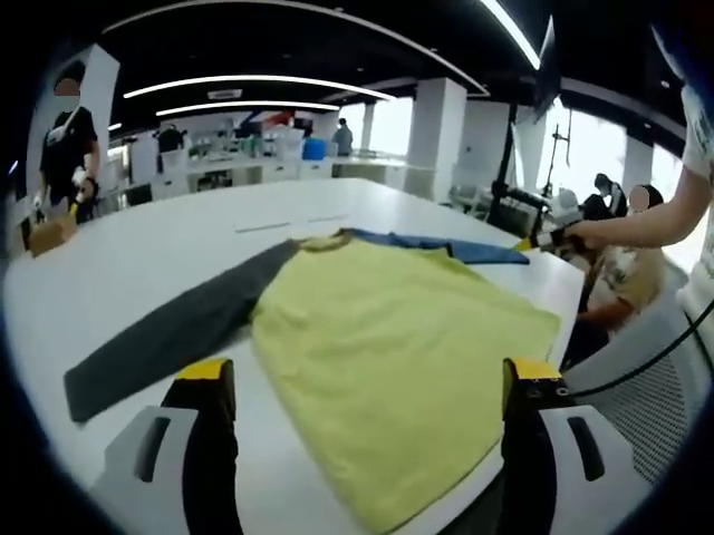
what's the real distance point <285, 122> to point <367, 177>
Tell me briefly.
The segment joining point <285, 122> and point <367, 177> has a length of 400 cm.
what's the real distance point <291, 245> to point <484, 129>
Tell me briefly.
The segment joining point <291, 245> and point <484, 129> has a length of 512 cm.
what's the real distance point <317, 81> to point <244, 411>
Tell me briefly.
The segment joining point <317, 81> and point <244, 411> has a length of 585 cm.
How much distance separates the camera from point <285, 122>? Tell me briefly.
Along the camera's viewing axis, point <285, 122> is 533 cm out.
